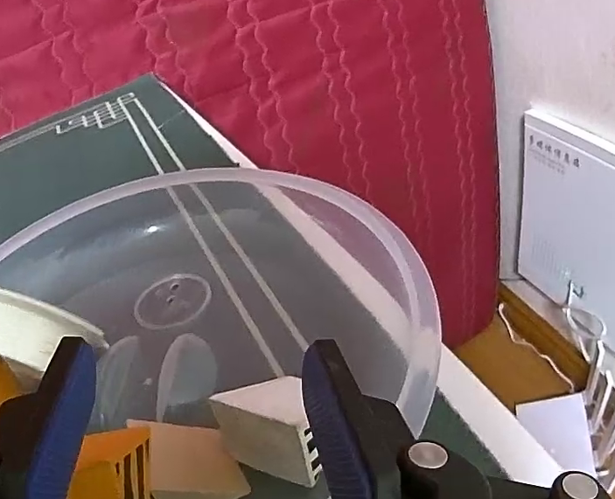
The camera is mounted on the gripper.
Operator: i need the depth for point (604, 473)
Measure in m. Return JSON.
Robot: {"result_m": 0.747}
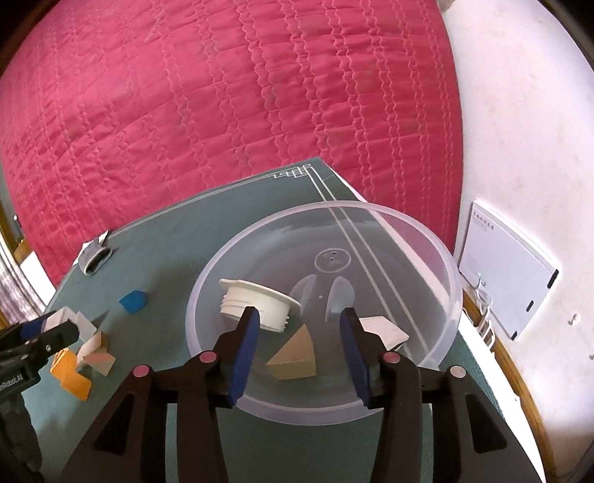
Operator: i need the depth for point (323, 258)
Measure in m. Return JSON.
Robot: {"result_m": 0.237}
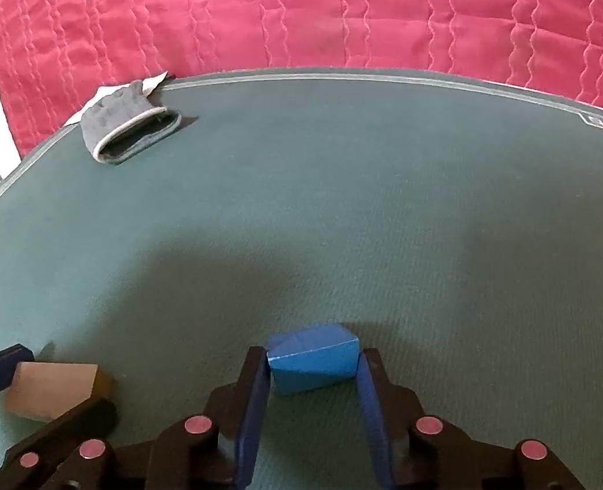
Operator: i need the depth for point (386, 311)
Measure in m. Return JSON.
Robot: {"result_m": 0.148}
